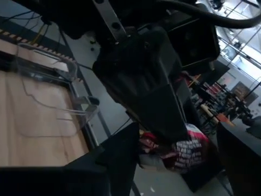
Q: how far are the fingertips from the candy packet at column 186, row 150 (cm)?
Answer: approximately 1.5 cm
